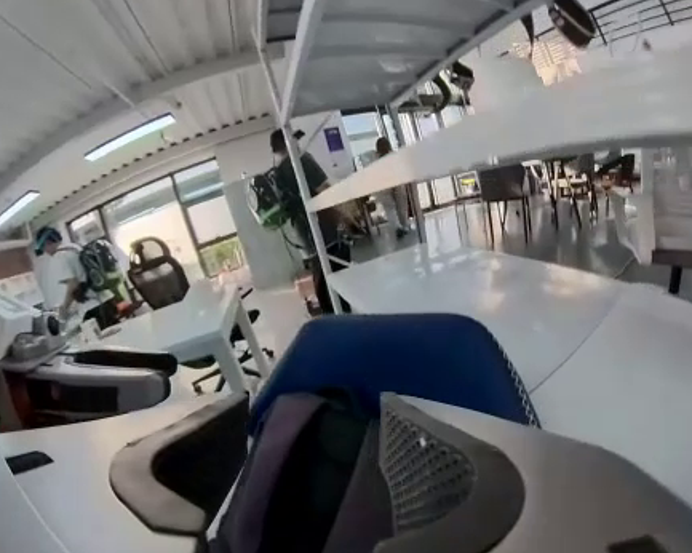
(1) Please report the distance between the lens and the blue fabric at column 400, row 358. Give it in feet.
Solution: 0.9 ft
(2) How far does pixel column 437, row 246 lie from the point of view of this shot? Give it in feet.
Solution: 4.0 ft
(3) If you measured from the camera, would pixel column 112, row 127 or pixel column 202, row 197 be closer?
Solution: pixel column 112, row 127
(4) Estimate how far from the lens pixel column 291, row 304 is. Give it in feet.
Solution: 10.3 ft
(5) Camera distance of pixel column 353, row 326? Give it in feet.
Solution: 1.1 ft
